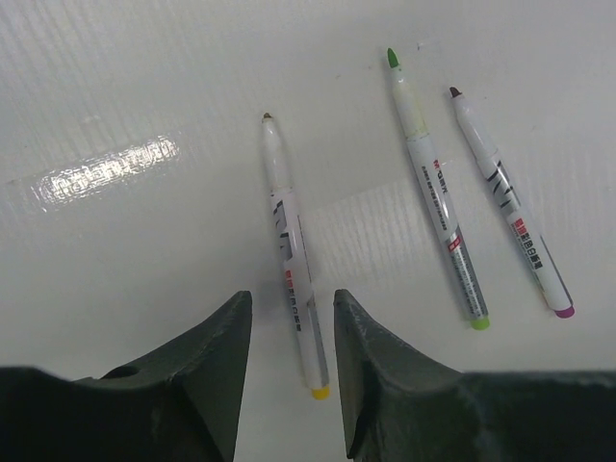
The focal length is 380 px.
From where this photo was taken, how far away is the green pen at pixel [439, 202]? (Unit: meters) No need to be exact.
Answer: It's 0.16 m away.
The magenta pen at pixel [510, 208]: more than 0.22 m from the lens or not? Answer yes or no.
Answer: no
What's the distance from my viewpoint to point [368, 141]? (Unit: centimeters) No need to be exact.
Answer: It's roughly 15 cm from the lens.
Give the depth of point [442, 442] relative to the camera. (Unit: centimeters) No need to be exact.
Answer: Somewhere near 4 cm.
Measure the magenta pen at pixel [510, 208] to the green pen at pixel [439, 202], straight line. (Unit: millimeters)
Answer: Best guess: 36 mm.
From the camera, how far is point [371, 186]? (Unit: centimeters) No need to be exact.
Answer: Approximately 16 cm.
